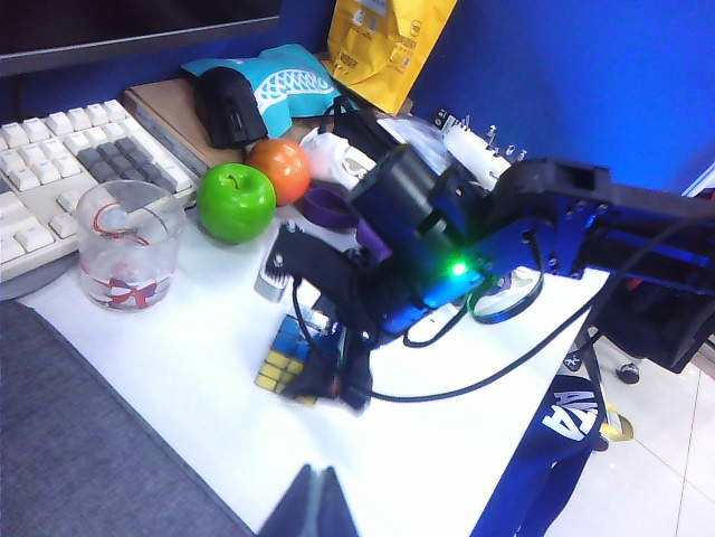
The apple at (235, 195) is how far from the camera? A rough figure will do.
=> 50 cm.
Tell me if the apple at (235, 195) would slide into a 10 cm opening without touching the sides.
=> Yes.
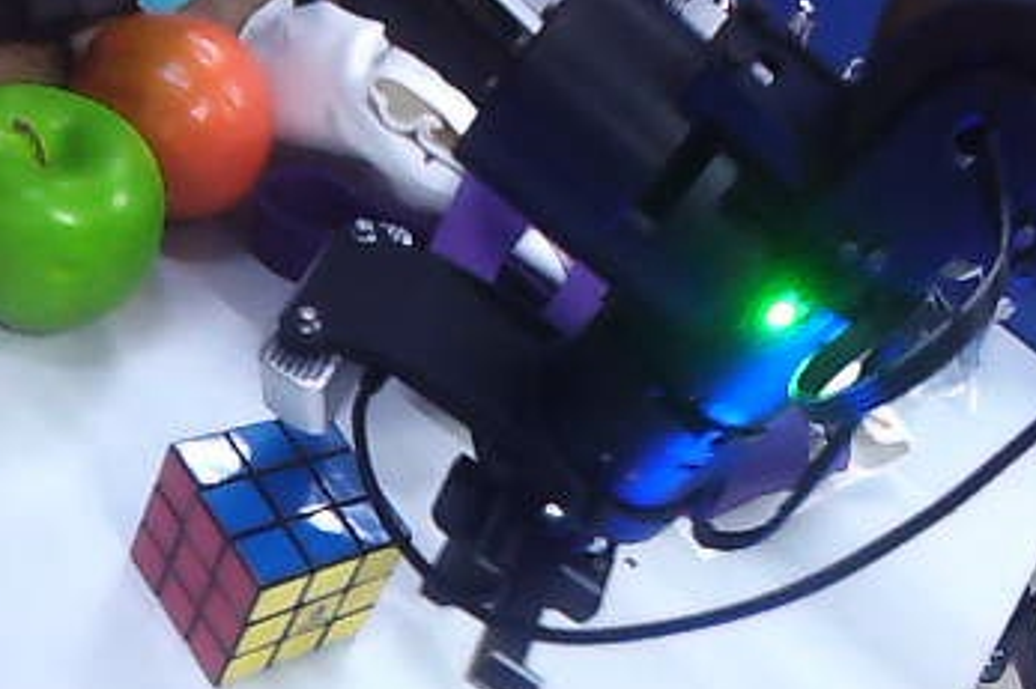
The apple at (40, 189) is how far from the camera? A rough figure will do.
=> 44 cm.
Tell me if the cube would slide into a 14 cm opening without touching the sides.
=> Yes.
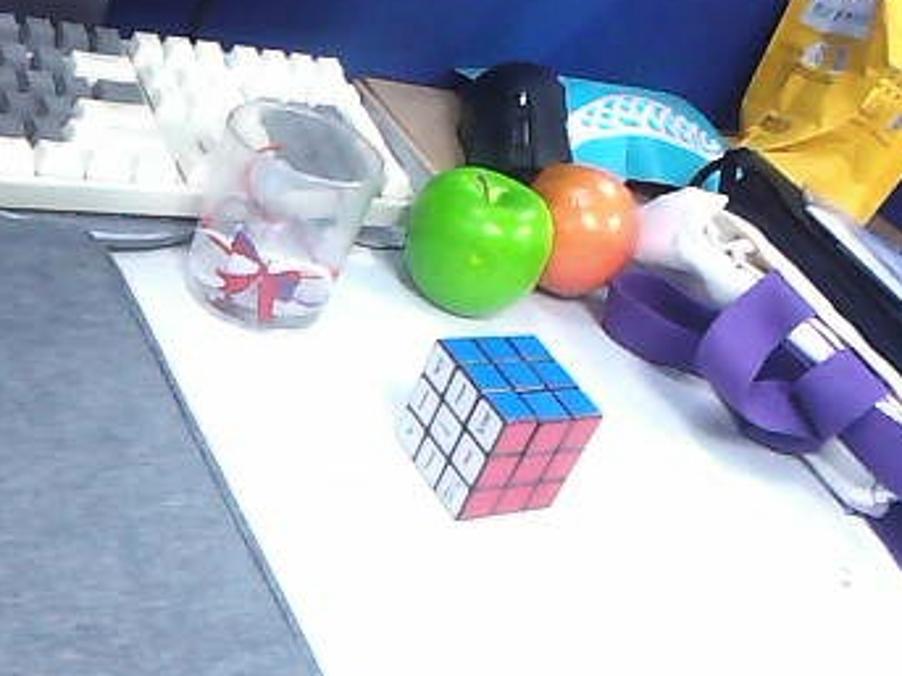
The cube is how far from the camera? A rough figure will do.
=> 49 cm.
